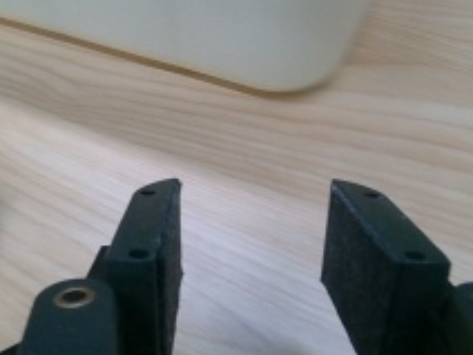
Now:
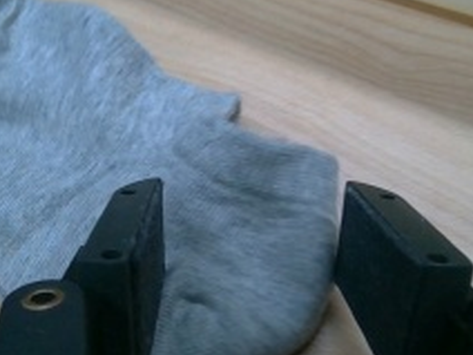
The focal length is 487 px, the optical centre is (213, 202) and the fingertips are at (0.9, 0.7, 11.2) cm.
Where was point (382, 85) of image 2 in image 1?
[53, 111]
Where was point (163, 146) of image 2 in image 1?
out of view
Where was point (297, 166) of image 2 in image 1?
out of view
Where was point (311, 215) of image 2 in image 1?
out of view
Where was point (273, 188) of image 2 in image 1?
out of view
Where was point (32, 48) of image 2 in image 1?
out of view
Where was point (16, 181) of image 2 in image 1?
out of view
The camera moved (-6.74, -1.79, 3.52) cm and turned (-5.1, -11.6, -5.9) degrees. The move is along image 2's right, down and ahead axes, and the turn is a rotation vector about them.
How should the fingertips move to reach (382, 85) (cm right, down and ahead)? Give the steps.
Match in image 1: (53, 111)
Lens distortion: small
Corrected for the turn = (53, 111) rotated by (5.1, 11.6, 5.9) degrees = (166, 59)
Parallax in x = 166 - 382 = -216 px
Pixels from centre = 166 - 213 = -47 px
Depth = (focal length * move right - pixels from centre * move ahead) / parallax = (487 * (-6.74) - (-47) * 3.52) / (-216) = (-3282.38 - (-165.44)) / (-216) = -3116.94 / (-216) = 14.4 cm
Right of the camera = (x - centre x) * depth / focal length = (382 - 213) * 14.4 / 487 = 5.0 cm
Down from the camera = (y - centre y) * depth / focal length = (85 - 202) * 14.4 / 487 = -3.5 cm
Offset = (right, down, depth) - fingertips = (5.0, -3.5, 14.4) - (0.9, 0.7, 11.2) = (4.1, -4.2, 3.2) cm
Would the fingertips close on that exact spot? no
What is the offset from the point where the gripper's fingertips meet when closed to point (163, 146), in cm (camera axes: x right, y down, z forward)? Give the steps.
Match in image 1: out of view, so can't triangulate
Estimated depth: about 12.2 cm
Right of the camera = (x - centre x) * depth / focal length = (163 - 213) * 12.2 / 487 = -1.3 cm
Down from the camera = (y - centre y) * depth / focal length = (146 - 202) * 12.2 / 487 = -1.4 cm
Offset = (right, down, depth) - fingertips = (-1.3, -1.4, 12.2) - (0.9, 0.7, 11.2) = (-2.2, -2.1, 1.0) cm
Would the fingertips close on that exact spot? no
